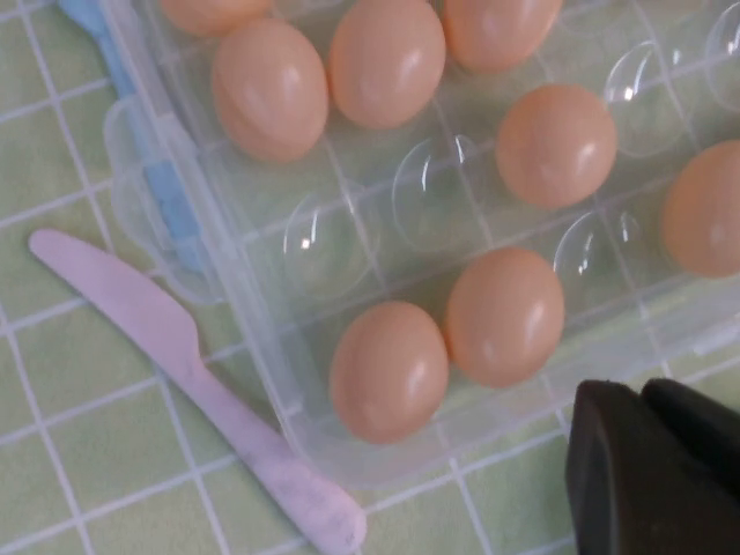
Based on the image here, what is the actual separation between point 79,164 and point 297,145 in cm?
9.8

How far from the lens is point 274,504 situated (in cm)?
27.8

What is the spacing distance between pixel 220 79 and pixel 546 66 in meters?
0.135

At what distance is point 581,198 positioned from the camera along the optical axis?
26.1 cm

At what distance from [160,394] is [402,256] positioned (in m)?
0.112

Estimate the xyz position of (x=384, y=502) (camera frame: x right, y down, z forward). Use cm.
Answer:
(0.5, 8.7, 28.0)

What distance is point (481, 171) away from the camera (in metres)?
0.291

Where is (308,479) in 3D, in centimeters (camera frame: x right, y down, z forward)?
(-2.5, 7.5, 27.3)

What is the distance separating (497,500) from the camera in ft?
0.925

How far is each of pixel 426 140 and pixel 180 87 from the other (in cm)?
10.3

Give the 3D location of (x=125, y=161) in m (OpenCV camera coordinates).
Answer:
(-0.100, -0.050, 0.288)

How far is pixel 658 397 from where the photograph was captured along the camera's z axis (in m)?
0.107

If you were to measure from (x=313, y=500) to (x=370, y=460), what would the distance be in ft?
0.089

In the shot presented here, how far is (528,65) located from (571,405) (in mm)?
141

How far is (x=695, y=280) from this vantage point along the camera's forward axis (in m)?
0.292

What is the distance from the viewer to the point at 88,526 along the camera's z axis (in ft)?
0.906

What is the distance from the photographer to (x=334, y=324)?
0.933ft

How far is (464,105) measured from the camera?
29.3 centimetres
